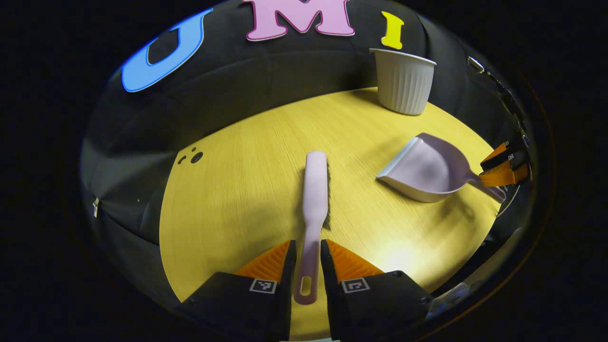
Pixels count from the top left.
Question: How far into the scene is the table at 237,200, counting from the camera (millimetres)?
Answer: 245 millimetres.

Question: Guess how far the broom at 315,190 is from the lens. Report lengths in millimetres.
Answer: 180 millimetres.

Question: What distance is pixel 271,224 from the camera at (millimetres)?
Answer: 208 millimetres.

